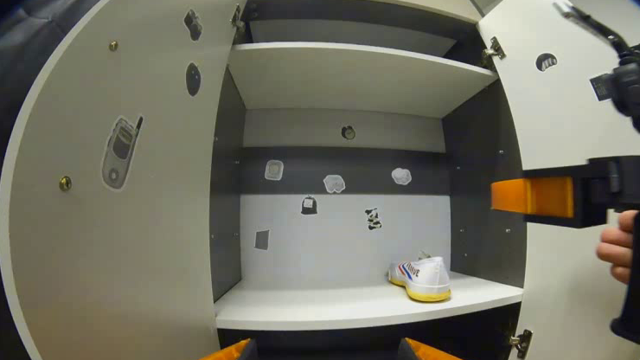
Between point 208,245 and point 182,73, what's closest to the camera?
point 182,73
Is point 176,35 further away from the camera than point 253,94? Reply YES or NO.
NO.
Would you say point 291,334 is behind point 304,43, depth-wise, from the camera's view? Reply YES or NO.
YES.
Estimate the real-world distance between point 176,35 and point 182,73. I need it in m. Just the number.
0.045
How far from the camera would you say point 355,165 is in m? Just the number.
0.594
